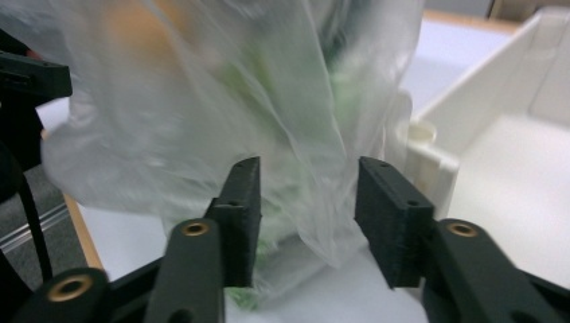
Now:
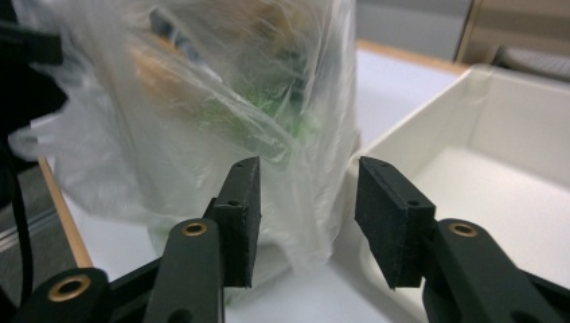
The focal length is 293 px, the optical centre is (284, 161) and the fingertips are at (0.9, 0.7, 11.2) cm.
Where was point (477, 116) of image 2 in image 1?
[545, 74]
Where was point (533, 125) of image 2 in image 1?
out of view
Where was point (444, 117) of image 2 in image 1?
[504, 77]
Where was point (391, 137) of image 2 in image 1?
[445, 102]
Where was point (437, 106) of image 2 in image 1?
[499, 62]
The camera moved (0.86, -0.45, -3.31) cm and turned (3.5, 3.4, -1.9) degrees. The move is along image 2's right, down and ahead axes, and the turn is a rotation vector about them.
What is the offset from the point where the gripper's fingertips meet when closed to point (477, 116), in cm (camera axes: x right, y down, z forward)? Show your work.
Match in image 1: (545, 74)
Lens distortion: small
Corrected for the turn = (545, 74) rotated by (-3.5, -3.4, 1.9) degrees = (514, 105)
Parallax in x = 514 - 477 = 37 px
Pixels from centre = 514 - 284 = 230 px
Depth = (focal length * move right - pixels from centre * move ahead) / parallax = (293 * 0.86 - 230 * (-3.31)) / 37 = (251.98 - (-761.3)) / 37 = 1013.28 / 37 = 27.4 cm
Right of the camera: about 18.3 cm
Down from the camera: about -4.2 cm
Offset = (right, down, depth) - fingertips = (18.3, -4.2, 27.4) - (0.9, 0.7, 11.2) = (17.4, -4.9, 16.2) cm
Between the fingers? no
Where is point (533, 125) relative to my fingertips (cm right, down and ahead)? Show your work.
Match in image 1: out of view, so can't triangulate
Estimated depth: about 25.6 cm
Right of the camera: about 22.0 cm
Down from the camera: about -3.1 cm
Offset = (right, down, depth) - fingertips = (22.0, -3.1, 25.6) - (0.9, 0.7, 11.2) = (21.1, -3.8, 14.4) cm
Between the fingers? no
